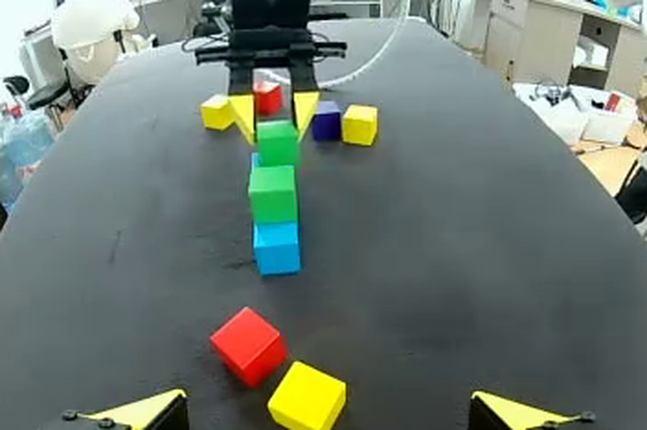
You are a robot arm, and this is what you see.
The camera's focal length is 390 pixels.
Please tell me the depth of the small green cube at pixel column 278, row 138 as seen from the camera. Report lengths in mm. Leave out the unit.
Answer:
274
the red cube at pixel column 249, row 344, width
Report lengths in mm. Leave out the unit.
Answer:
39
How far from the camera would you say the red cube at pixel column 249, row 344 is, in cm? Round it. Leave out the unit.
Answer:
21
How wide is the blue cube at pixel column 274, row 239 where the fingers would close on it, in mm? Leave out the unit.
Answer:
31
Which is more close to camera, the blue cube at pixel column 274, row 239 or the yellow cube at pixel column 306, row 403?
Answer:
yellow cube
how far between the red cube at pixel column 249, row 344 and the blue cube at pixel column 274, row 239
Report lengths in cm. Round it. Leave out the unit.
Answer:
8
